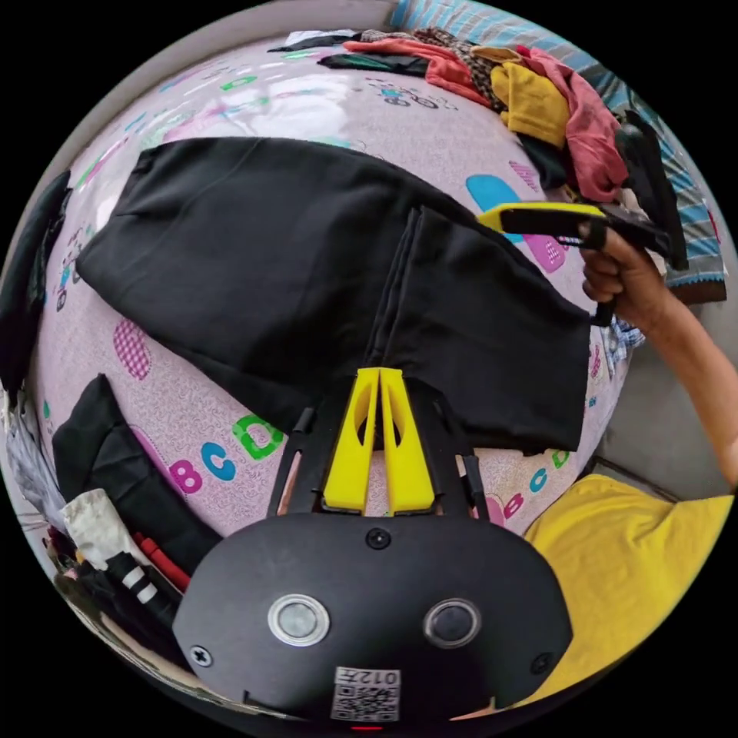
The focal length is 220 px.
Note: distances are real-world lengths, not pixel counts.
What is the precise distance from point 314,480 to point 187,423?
21.0 cm

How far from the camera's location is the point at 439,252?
0.713 feet

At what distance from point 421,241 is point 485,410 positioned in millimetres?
204

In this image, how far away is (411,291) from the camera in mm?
211

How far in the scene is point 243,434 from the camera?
0.182 m

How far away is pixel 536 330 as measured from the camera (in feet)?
0.839

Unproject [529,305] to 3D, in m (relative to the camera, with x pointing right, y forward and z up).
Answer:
(0.224, 0.249, 0.100)

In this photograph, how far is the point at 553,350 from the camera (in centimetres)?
26.6

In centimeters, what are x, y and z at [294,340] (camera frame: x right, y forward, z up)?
(-6.4, 17.1, 3.0)

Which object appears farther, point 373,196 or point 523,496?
point 523,496

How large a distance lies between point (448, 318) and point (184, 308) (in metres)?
0.261

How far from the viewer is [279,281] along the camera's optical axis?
0.548ft

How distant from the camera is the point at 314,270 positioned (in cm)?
17.7

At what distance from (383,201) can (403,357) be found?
180 mm

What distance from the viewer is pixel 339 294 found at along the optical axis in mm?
186

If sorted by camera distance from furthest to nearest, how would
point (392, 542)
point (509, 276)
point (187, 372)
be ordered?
point (509, 276), point (187, 372), point (392, 542)

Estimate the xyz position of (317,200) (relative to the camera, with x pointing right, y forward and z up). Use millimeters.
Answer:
(-57, 181, 187)

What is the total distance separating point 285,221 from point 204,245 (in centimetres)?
8.8

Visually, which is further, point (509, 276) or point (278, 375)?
point (509, 276)

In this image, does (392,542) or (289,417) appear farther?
(289,417)

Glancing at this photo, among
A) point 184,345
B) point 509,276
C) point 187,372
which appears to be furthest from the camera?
point 509,276

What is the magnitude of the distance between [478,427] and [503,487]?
0.484ft

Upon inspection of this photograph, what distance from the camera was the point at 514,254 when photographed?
0.239m
